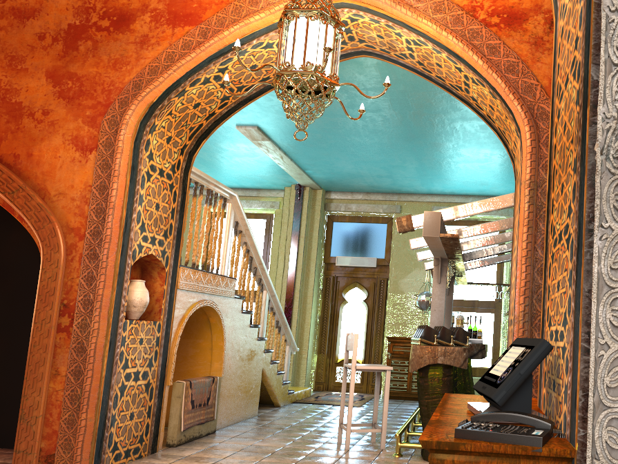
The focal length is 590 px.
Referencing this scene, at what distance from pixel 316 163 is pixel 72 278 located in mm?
6196

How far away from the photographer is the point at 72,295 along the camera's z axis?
579 centimetres

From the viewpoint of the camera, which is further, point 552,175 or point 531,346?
point 552,175

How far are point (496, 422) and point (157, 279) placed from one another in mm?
5049

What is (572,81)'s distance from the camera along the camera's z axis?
213 centimetres

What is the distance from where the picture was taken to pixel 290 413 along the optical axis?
374 inches

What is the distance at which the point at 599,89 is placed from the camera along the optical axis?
1711 mm

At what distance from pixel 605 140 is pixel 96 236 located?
501 cm

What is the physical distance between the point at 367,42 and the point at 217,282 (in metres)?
3.41

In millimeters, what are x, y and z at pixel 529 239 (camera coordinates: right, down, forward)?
(1819, 52, 4644)

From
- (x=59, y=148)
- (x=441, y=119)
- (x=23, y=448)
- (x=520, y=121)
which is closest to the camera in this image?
(x=520, y=121)

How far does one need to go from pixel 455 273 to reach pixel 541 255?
444 centimetres

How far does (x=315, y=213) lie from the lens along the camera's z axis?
520 inches

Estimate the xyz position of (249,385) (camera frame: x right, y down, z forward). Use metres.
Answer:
(-0.80, 2.25, 8.85)

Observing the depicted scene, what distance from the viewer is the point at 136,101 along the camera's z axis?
5.86 meters

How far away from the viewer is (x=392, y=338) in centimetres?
1196

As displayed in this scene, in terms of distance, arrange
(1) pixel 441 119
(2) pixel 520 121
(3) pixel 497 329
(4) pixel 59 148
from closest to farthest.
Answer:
(2) pixel 520 121
(4) pixel 59 148
(1) pixel 441 119
(3) pixel 497 329

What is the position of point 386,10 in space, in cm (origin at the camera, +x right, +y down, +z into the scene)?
(68, -201, 544)

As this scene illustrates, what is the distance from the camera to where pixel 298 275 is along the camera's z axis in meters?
12.8

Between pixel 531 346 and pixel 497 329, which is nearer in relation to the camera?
pixel 531 346

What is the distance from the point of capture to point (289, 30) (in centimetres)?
442

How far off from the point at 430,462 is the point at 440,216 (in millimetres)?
4294

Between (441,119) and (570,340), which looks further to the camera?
(441,119)
